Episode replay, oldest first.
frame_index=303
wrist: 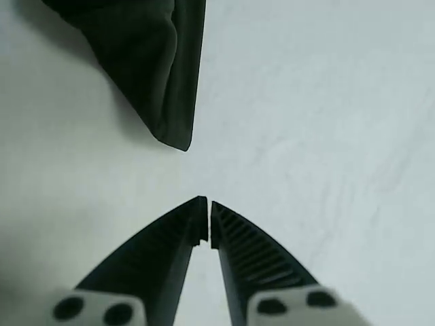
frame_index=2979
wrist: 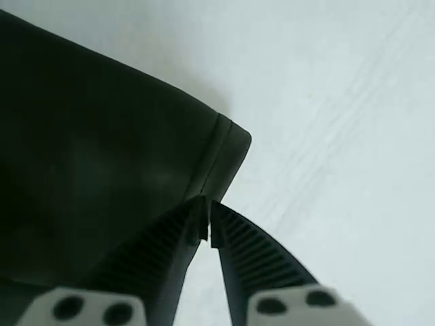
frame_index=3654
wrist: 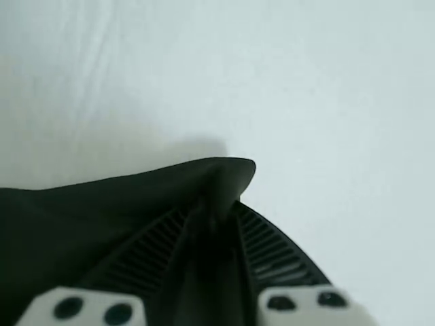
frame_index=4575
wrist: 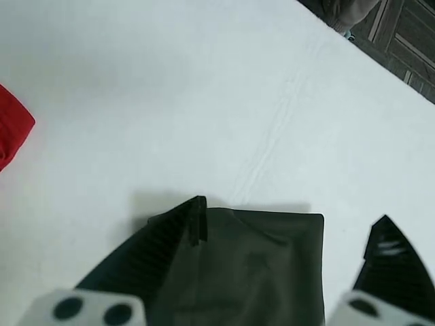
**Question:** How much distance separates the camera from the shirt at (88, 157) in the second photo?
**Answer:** approximately 14.6 centimetres

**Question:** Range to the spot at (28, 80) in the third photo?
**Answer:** approximately 11.4 centimetres

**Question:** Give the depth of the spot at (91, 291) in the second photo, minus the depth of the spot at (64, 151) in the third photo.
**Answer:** -3.8 centimetres

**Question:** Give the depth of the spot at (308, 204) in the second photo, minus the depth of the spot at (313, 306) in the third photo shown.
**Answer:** 10.9 centimetres

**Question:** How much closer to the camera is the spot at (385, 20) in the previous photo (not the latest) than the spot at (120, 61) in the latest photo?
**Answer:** 6.8 centimetres

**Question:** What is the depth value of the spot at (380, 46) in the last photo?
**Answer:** approximately 120.9 centimetres

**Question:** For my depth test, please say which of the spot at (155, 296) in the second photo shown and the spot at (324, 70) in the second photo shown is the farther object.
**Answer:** the spot at (324, 70) in the second photo shown

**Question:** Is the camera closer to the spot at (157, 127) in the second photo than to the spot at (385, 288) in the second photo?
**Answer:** yes

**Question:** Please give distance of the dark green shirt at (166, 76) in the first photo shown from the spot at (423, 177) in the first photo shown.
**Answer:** approximately 18.9 centimetres

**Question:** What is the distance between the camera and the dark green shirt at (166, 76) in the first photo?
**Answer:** approximately 17.4 centimetres

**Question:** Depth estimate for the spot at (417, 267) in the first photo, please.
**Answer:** approximately 22.1 centimetres

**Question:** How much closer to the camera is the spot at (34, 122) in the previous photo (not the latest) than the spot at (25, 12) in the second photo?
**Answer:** 2.2 centimetres

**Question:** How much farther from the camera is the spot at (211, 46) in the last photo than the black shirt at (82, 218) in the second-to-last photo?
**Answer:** 14.0 centimetres

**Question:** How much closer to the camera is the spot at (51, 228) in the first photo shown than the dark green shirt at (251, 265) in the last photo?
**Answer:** 6.2 centimetres

